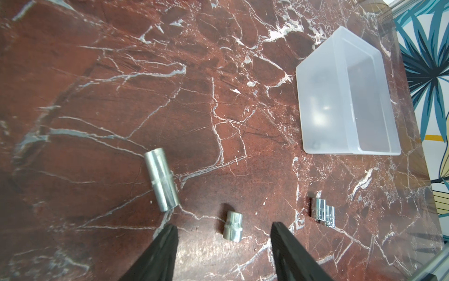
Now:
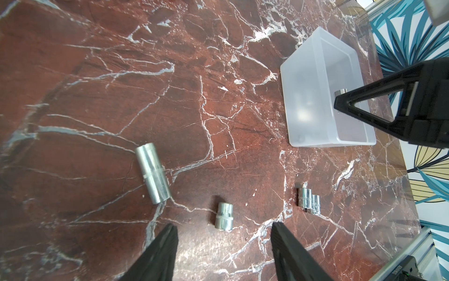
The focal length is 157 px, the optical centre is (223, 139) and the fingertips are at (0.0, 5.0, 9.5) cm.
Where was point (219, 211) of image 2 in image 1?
[228, 221]
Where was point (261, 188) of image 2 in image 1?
[272, 197]
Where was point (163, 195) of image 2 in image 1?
[171, 203]
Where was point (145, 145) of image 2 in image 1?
[154, 150]
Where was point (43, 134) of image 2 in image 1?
[54, 136]
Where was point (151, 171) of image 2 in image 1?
[159, 177]
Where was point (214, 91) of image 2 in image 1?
[226, 93]
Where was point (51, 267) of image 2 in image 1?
[58, 271]
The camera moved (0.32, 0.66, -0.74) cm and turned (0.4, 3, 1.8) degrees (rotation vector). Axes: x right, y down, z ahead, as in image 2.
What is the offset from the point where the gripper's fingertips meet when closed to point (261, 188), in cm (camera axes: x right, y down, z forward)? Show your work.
Same point in image 1: (272, 197)
Lens distortion: small
Without the rotation = (272, 197) rotated by (-0.4, -3, -1.8) degrees = (265, 196)
Shift in y = 196 - 188 = 8 px, too small to triangulate
Depth ≈ 20.4 cm
Right of the camera ≈ 4.9 cm
Down from the camera ≈ 5.9 cm
From the fingertips = (right, down, depth) - fingertips = (4.9, 5.9, 20.4) - (0.0, 5.0, 9.5) = (4.9, 0.9, 10.9) cm
Would closing now pinch that exact spot? no
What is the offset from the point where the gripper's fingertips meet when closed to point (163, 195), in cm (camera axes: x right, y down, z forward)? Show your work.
Same point in image 1: (171, 203)
Lens distortion: small
Without the rotation = (171, 203) rotated by (-0.4, -3, -1.8) degrees = (164, 207)
Shift in y = 207 - 195 = 12 px
Pixels from centre = 207 - 139 = 68 px
Depth = (focal length * move down - pixels from centre * move ahead) / shift = (157 * 0.66 - 68 * (-0.74)) / 12 = (103.62 - (-50.32)) / 12 = 153.94 / 12 = 12.8 cm
Right of the camera ≈ -4.9 cm
Down from the camera ≈ 4.3 cm
From the fingertips = (right, down, depth) - fingertips = (-4.9, 4.3, 12.8) - (0.0, 5.0, 9.5) = (-4.9, -0.7, 3.3) cm
Would closing now pinch that exact spot? no
